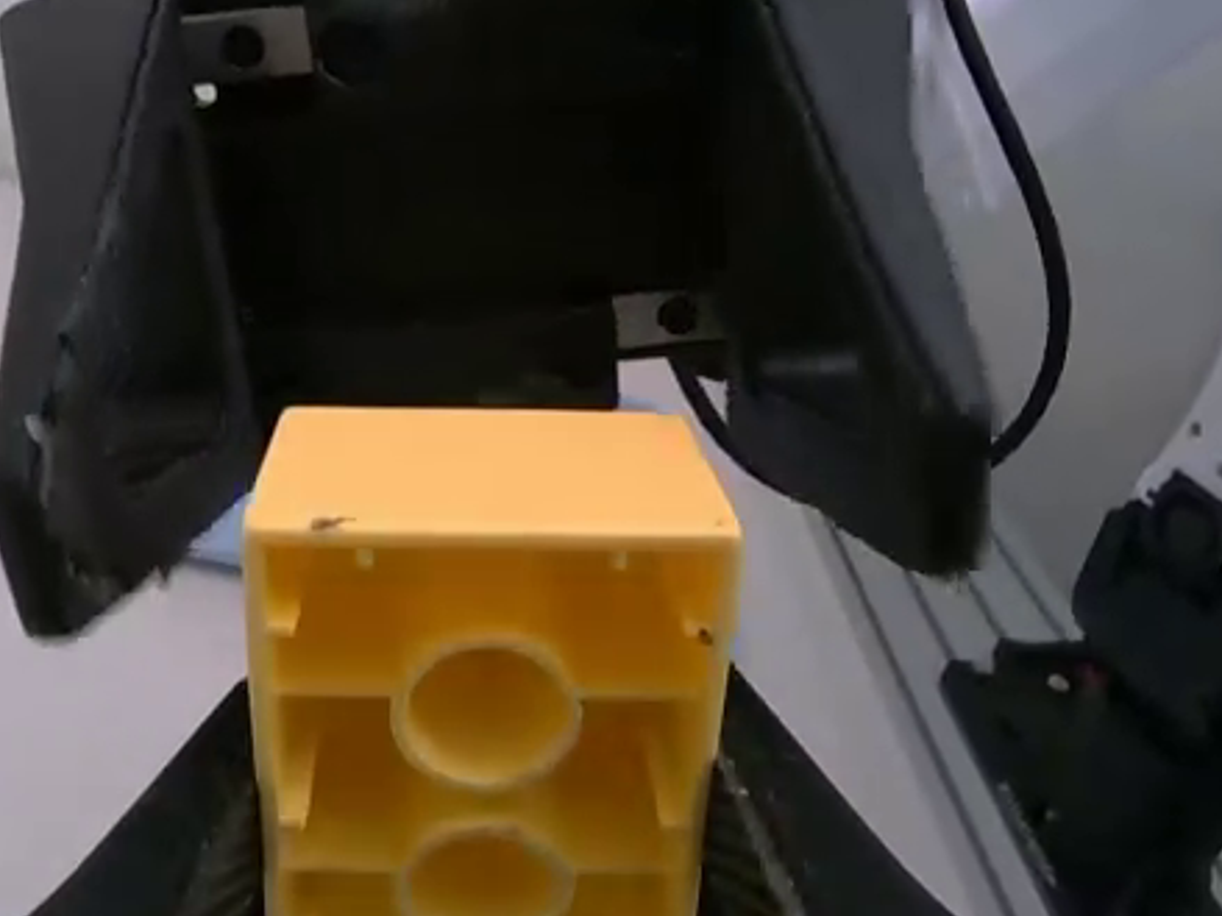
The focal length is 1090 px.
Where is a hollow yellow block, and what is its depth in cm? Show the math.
Location: (494, 591)
Edge pixels: (251, 701), (722, 701)
Apparent size = 722 − 251 = 471 px
Real size ≈ 3.2 cm
Distance from the camera = focal length × real size / apparent size = 1090 × 3.2 / 471 = 7.4 cm
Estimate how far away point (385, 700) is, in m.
0.076
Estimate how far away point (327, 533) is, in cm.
6.9
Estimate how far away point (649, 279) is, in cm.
15.1
